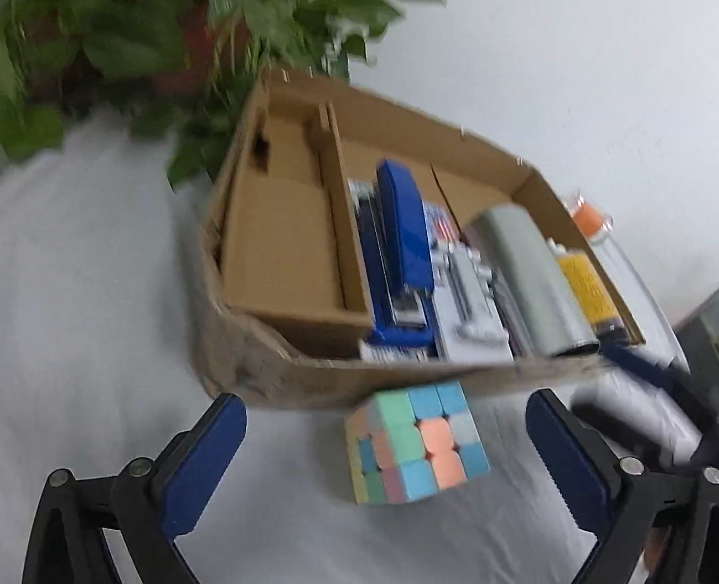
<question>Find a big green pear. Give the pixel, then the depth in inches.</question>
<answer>I can't spot any big green pear.</answer>
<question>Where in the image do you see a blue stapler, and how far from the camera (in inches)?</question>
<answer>(404, 242), 8.8in</answer>
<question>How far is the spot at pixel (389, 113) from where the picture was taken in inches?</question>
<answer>15.3in.</answer>
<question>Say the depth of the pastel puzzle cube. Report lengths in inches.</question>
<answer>6.3in.</answer>
